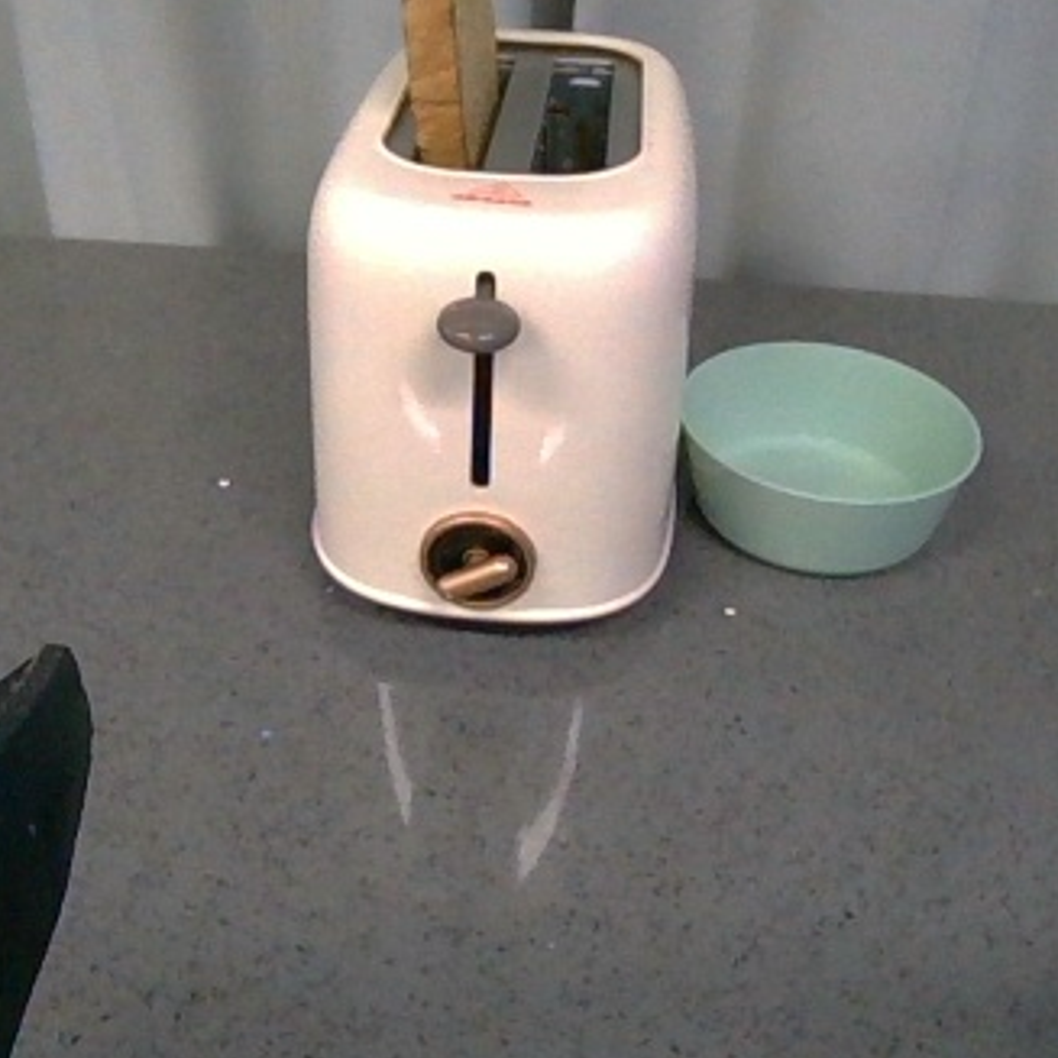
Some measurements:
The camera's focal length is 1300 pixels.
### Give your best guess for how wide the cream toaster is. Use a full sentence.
The real width of the cream toaster is roughly 12.1 centimeters.

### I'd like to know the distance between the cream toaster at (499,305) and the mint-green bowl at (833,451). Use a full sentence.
The estimated distance from the mint-green bowl at (833,451) to the cream toaster at (499,305) is 24.8 centimeters.

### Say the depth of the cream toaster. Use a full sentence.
The cream toaster lies at roughly 37.5 centimeters from the camera.

